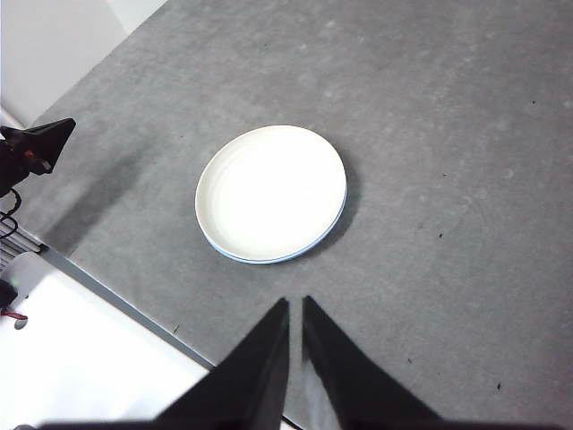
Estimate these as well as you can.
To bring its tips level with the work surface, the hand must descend 32.2 centimetres.
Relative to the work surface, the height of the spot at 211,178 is 2.3 centimetres.
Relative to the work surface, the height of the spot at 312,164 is 1.6 centimetres.
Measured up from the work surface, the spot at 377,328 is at 0.0 centimetres.
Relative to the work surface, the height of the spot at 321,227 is 1.7 centimetres.
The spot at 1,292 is 2.6 centimetres above the work surface.
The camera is 43.9 centimetres above the work surface.
